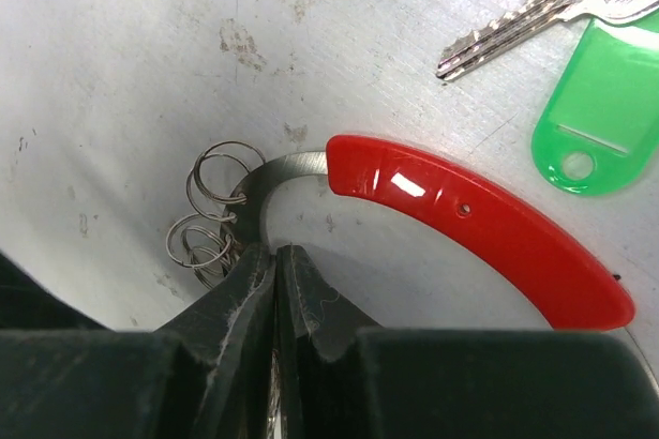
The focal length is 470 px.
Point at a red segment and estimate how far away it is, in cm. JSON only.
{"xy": [387, 173], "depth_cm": 12.6}
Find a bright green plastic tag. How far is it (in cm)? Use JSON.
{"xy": [637, 66], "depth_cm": 9.2}
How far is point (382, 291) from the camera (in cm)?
13.6
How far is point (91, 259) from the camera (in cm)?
22.0
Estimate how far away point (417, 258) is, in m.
0.13
